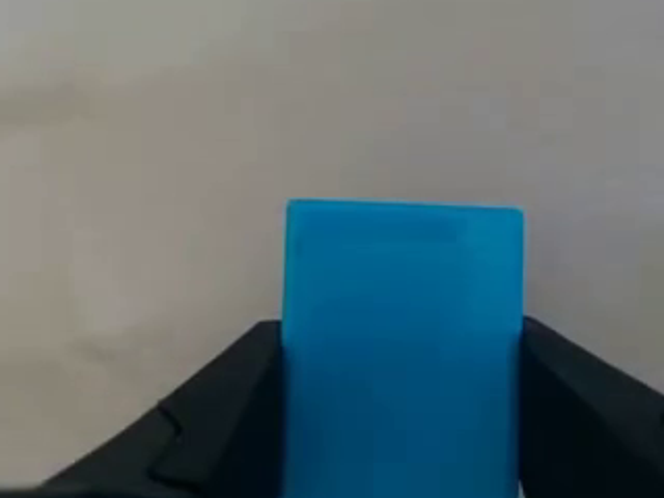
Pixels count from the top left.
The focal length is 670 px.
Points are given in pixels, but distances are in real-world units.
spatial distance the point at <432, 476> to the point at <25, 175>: 9.9cm
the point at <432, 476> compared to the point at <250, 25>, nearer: the point at <432, 476>
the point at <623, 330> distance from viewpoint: 12.2cm
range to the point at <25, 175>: 13.7cm
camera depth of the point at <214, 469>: 6.3cm
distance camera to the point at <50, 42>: 13.6cm
